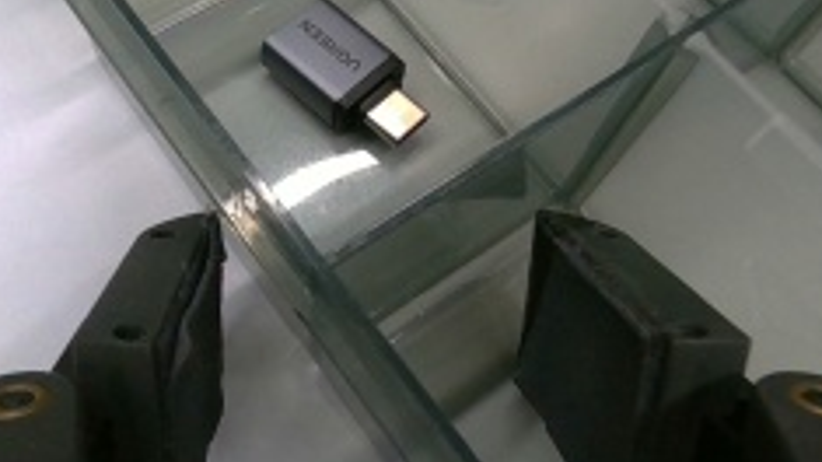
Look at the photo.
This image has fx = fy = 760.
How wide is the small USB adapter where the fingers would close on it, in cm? 1.5
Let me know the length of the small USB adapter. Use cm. 2.6
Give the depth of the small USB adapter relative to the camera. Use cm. 11.7
